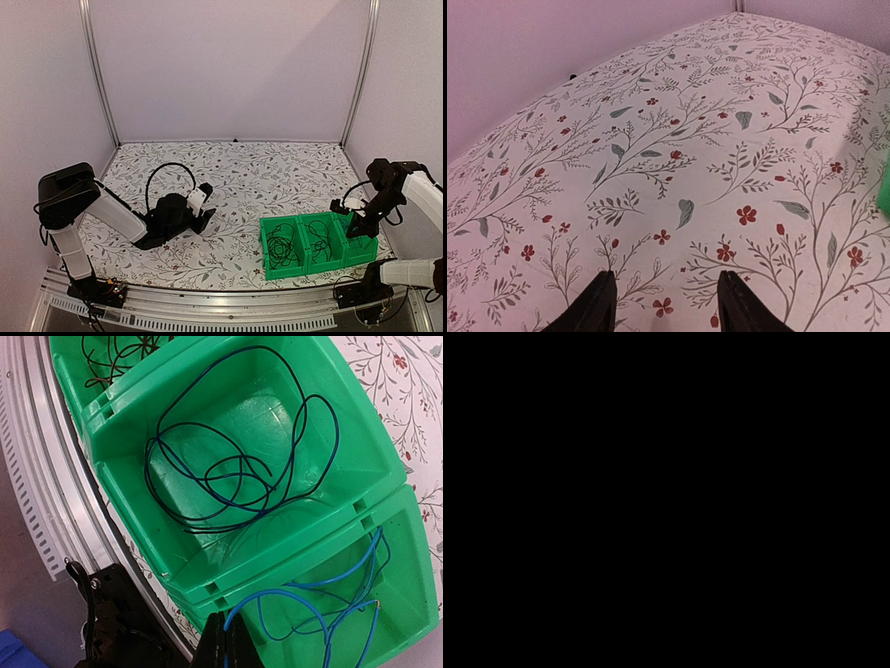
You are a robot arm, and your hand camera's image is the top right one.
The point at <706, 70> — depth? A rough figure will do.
14 inches

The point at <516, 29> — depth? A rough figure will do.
13 inches

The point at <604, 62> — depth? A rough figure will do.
20 inches

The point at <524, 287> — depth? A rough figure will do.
6 inches

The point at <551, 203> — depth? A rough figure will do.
9 inches

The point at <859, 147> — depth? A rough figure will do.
8 inches

